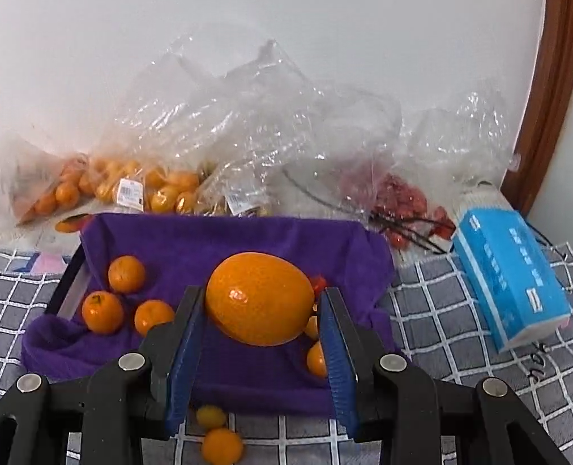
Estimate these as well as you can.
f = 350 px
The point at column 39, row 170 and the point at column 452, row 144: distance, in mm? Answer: 569 millimetres
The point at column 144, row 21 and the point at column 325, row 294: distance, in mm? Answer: 450 millimetres
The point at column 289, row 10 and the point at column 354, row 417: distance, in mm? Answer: 452 millimetres
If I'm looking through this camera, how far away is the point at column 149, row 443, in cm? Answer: 23.8 centimetres
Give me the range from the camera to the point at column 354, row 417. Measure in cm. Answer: 7.1 centimetres
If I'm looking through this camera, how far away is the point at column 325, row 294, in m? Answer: 0.113 metres
